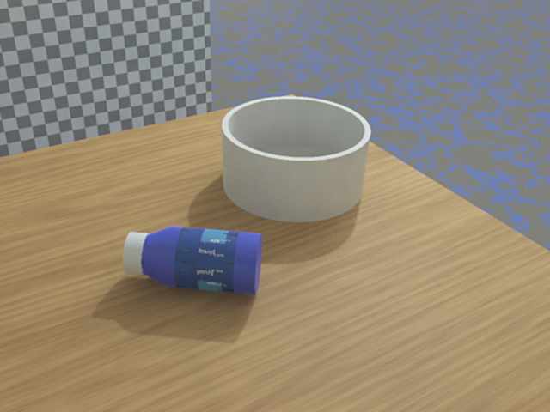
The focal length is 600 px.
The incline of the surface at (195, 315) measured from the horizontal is 0 degrees.
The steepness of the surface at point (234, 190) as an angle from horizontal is 89 degrees.
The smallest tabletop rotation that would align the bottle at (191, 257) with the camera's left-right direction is 6 degrees.
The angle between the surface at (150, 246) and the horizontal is 41 degrees.
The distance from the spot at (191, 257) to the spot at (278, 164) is 5 in.
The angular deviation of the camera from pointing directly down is 57 degrees.
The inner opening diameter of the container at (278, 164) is 5 in.
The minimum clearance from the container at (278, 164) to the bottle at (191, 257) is 3 in.
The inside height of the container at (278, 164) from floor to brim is 2 in.
